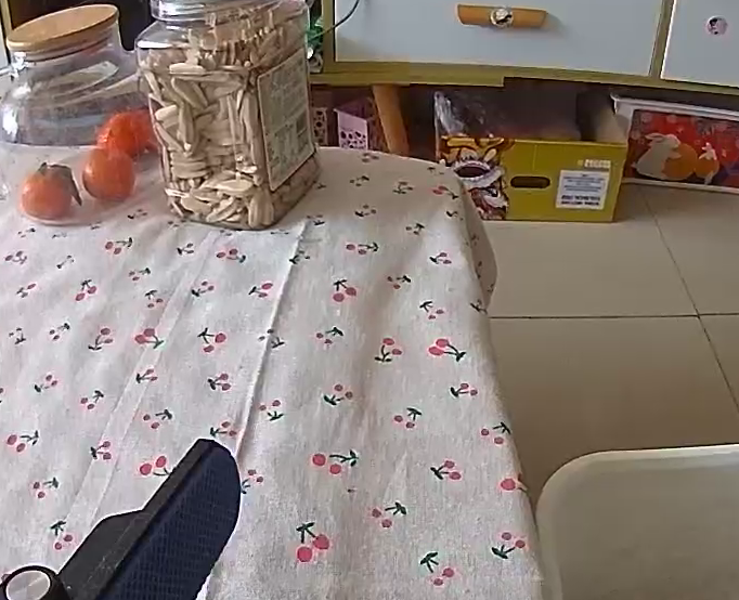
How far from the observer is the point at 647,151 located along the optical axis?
3.304 ft

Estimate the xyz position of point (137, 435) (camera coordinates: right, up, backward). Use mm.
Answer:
(-110, -63, -294)

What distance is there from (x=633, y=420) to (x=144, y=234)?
0.53 meters

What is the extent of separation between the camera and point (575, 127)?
42.07 inches

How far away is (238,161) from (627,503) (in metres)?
0.30

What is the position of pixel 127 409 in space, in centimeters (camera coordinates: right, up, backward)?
(-11.8, -5.3, -30.5)

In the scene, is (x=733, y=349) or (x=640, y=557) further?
(x=733, y=349)

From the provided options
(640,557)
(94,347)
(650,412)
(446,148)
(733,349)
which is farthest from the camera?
(446,148)

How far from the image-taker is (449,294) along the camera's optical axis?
0.37 m

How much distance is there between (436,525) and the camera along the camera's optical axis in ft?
0.84

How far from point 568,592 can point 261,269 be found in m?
0.29

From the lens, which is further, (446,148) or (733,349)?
(446,148)

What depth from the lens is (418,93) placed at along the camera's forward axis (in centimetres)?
99.6

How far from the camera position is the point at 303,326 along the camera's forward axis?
34.3cm

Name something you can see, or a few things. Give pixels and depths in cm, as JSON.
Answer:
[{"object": "long white-drawered wooden sideboard", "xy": [515, 22], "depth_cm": 86.1}]

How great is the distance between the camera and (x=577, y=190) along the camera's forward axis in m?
0.93

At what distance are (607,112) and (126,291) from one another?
2.854ft

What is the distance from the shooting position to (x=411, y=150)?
105.5 centimetres
